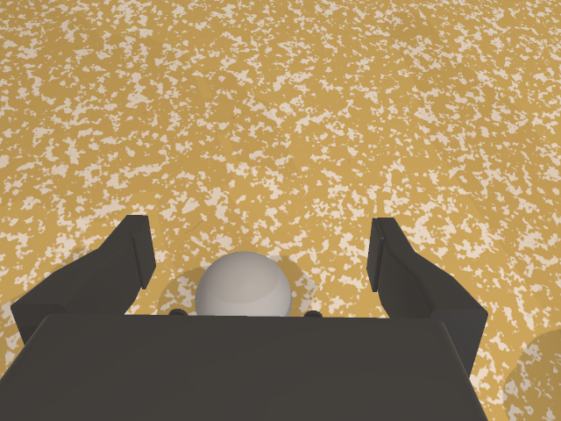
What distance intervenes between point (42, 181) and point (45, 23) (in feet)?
0.37

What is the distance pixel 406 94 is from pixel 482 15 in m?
0.10

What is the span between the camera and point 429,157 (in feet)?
0.79

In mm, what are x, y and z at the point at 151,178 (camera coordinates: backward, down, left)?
(-222, -17, 67)

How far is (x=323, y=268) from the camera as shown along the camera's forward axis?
0.21 meters

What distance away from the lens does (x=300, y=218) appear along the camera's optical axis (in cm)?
21.9

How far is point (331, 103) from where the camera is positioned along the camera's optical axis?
25.4 centimetres

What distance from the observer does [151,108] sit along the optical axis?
242mm

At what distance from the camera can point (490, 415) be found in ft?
0.60

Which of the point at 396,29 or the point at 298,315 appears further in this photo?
the point at 396,29

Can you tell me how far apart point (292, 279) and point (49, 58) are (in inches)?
7.57

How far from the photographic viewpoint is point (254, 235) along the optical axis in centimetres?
21.3

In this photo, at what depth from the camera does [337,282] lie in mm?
205

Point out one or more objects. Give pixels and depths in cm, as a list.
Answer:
- ball (244, 288): 16.0 cm

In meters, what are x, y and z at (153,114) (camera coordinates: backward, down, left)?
(-0.240, -0.054, 0.071)

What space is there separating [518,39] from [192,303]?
0.27 metres

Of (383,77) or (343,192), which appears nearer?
(343,192)

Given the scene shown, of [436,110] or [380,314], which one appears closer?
[380,314]
